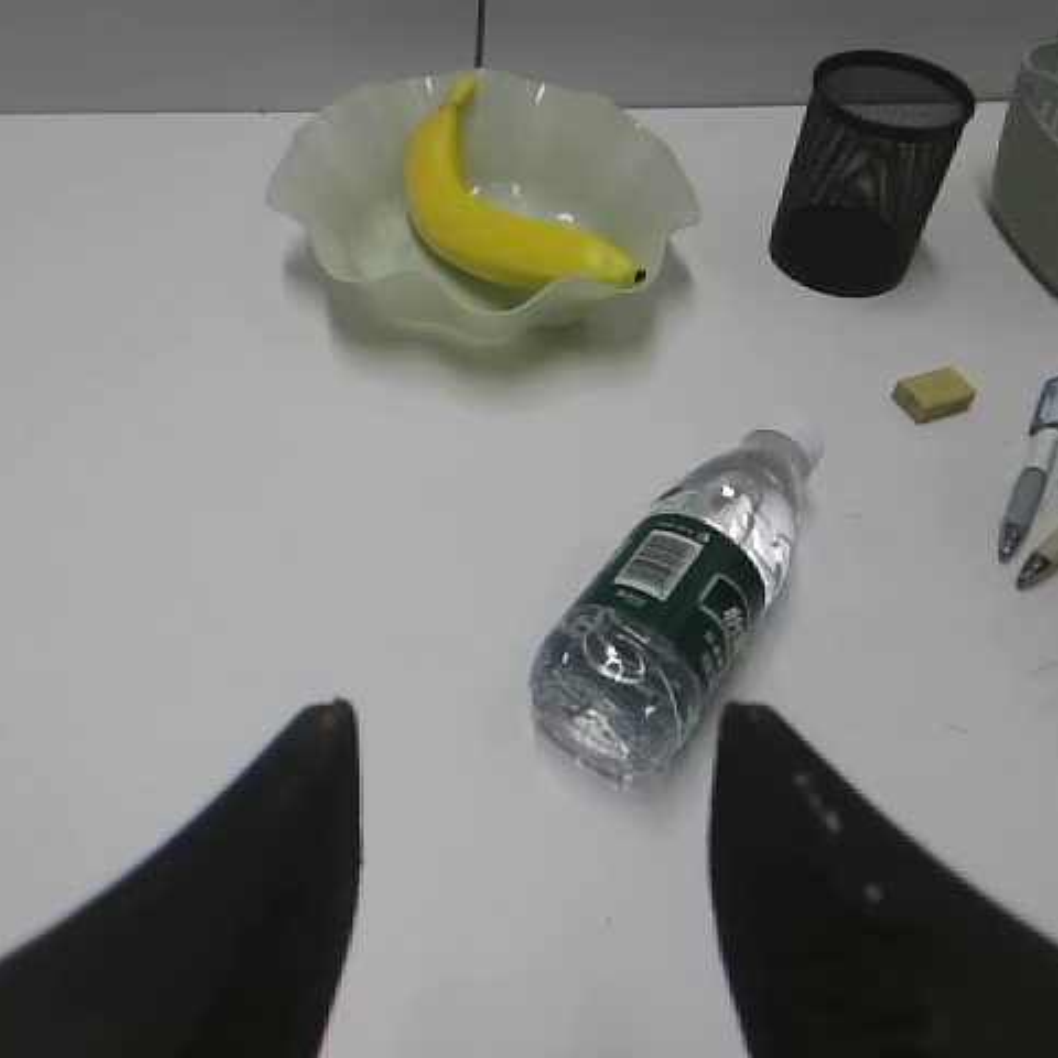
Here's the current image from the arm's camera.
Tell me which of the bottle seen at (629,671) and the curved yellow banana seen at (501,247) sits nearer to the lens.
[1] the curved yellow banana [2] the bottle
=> [2]
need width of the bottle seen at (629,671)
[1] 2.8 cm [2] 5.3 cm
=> [2]
